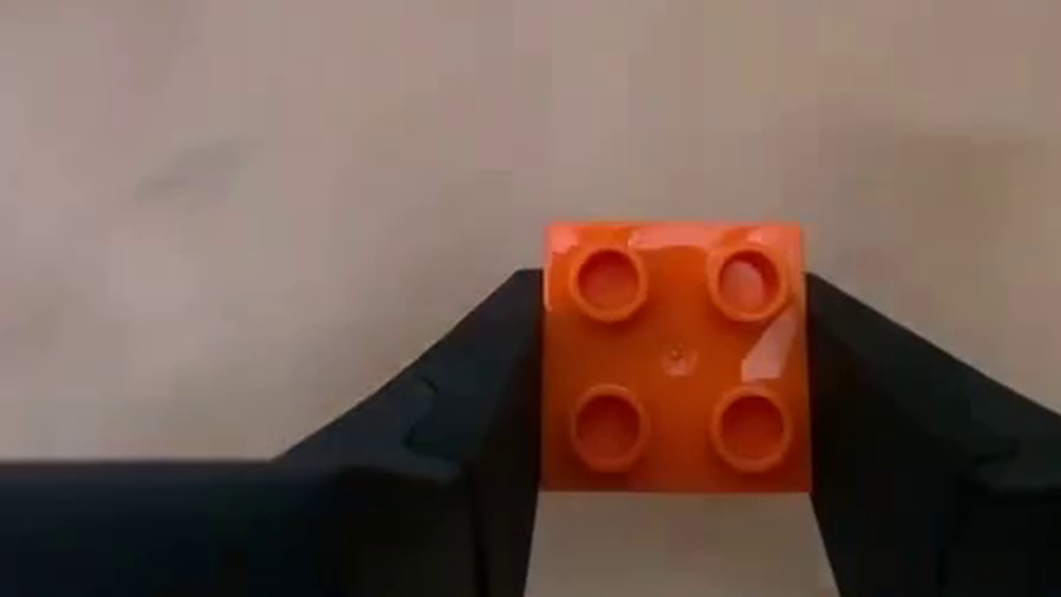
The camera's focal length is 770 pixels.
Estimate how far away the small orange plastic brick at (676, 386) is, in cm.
8.9
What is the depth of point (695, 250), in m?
0.094
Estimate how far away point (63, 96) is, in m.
0.120
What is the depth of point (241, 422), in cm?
11.5
